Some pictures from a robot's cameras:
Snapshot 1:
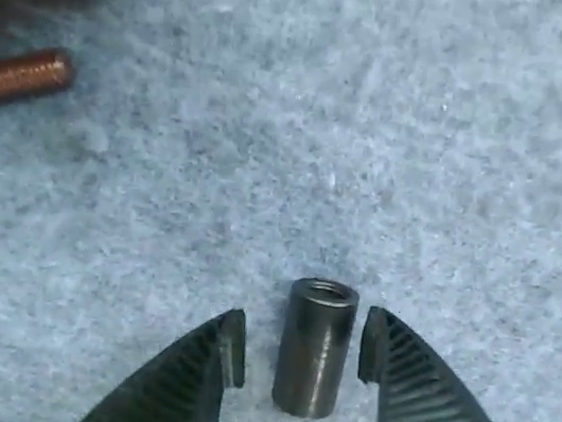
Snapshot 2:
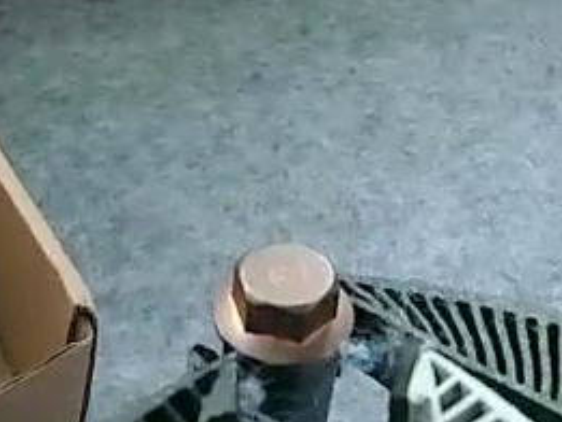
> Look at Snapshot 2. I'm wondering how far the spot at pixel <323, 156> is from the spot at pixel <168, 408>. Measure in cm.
24.5 centimetres
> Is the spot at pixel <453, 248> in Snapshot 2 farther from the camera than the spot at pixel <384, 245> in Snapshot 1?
yes
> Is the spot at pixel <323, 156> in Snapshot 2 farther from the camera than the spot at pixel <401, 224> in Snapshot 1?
yes
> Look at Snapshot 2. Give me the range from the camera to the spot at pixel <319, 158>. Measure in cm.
34.8 centimetres
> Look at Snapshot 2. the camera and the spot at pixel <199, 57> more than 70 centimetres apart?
no
